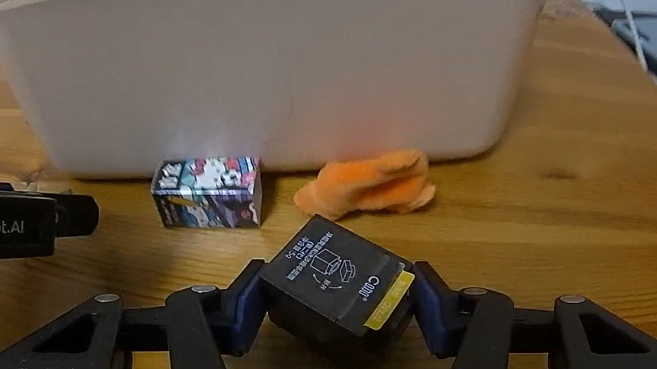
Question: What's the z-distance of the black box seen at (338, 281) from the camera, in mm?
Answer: Somewhere near 120 mm.

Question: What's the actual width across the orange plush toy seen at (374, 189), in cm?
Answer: About 2.6 cm, judging by the image.

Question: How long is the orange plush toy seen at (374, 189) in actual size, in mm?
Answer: 67 mm end to end.

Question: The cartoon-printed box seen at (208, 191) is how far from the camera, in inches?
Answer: It's about 7.6 in away.

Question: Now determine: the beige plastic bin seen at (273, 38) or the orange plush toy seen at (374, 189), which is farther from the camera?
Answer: The orange plush toy.

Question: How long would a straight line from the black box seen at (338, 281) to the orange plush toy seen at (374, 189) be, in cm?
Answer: ~9.4 cm

